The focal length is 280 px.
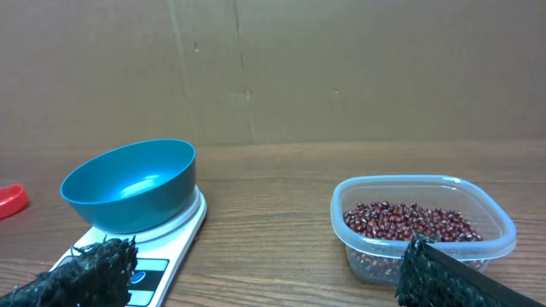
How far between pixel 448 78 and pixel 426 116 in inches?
3.16

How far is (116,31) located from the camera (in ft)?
1.953

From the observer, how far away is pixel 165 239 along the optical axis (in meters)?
0.346

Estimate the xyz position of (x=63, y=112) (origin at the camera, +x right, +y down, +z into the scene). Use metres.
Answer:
(-0.534, -0.101, 0.706)

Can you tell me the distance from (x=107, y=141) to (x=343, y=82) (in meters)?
0.608

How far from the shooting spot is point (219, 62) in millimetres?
589

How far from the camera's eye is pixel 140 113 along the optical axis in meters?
0.671

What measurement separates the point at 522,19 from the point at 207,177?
24.40 inches

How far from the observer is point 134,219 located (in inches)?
12.39

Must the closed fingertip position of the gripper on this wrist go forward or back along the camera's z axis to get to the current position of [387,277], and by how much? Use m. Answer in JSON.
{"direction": "forward", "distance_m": 0.171}

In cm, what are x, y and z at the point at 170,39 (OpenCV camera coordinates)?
(-21.4, -23.9, 58.5)

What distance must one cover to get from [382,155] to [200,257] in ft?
1.250

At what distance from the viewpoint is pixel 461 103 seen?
0.543 metres

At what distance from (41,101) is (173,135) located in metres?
0.359

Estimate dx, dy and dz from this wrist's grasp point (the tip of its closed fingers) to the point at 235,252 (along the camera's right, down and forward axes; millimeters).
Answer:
(-45, 92, 253)

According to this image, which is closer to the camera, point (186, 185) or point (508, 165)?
point (186, 185)

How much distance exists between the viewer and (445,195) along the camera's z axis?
31.8 cm

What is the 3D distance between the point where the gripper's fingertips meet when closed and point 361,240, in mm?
178

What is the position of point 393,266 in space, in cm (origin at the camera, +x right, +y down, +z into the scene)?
(11.2, 10.5, 25.2)

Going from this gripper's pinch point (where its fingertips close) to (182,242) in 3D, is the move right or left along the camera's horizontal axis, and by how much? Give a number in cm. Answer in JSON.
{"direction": "left", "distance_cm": 10.9}

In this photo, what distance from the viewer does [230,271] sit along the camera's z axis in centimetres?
32.0

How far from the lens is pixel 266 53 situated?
567mm

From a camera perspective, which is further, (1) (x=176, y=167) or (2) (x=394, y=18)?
(2) (x=394, y=18)

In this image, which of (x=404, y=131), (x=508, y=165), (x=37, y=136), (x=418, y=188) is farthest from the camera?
(x=37, y=136)

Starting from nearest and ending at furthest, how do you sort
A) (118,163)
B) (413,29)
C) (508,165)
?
(118,163) < (508,165) < (413,29)

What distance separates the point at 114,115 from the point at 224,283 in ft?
1.832

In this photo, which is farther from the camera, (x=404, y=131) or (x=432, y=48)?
(x=404, y=131)
